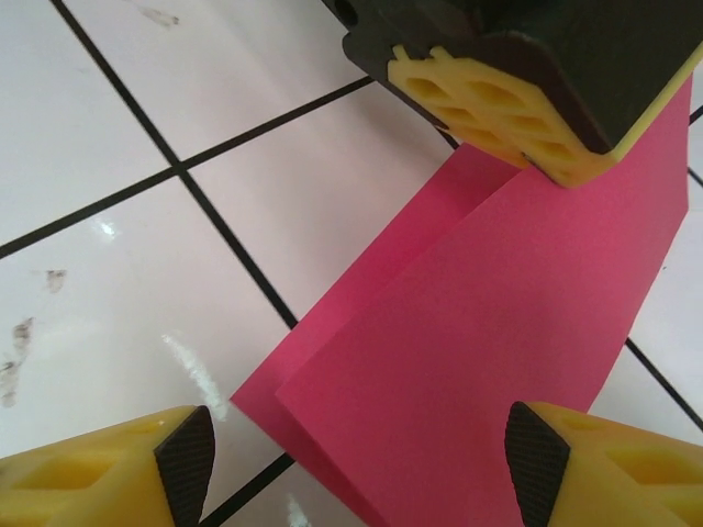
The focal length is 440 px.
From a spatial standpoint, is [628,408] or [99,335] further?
[628,408]

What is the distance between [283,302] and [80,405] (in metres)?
0.063

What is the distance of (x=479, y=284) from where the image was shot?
0.101m

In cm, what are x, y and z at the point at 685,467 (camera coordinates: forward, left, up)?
(6.4, -5.0, -3.0)

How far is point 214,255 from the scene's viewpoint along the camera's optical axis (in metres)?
0.143

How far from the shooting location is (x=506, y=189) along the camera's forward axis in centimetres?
10.9

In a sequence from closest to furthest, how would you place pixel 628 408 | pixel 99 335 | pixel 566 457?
1. pixel 566 457
2. pixel 99 335
3. pixel 628 408

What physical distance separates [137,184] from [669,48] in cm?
14.6

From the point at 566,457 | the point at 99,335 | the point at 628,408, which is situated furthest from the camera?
the point at 628,408

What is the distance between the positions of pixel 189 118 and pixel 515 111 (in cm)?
12.3

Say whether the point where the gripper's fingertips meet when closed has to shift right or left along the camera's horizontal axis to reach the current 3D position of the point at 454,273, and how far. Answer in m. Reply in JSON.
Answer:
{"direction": "right", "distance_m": 0.021}

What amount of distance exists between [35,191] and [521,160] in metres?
0.147

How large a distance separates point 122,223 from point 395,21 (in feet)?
0.361

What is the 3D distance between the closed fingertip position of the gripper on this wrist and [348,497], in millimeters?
44

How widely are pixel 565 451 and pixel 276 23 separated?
19.0 centimetres

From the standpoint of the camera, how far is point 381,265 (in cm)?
15.4

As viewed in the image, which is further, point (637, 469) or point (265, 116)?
point (265, 116)

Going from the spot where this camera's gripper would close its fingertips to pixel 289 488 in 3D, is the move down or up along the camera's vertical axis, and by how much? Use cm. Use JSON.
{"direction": "down", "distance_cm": 2.8}

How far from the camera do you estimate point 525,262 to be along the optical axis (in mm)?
109

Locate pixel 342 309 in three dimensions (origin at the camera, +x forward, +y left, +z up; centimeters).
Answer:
(14.5, 0.3, -1.4)

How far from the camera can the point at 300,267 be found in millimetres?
147

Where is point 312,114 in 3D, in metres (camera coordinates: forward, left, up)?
(0.172, 0.015, 0.061)

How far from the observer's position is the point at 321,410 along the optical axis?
85 millimetres

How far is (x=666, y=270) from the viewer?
182 mm

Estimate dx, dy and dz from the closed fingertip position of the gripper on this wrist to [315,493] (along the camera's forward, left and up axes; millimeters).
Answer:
(30, 12, -30)

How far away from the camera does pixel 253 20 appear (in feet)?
0.603
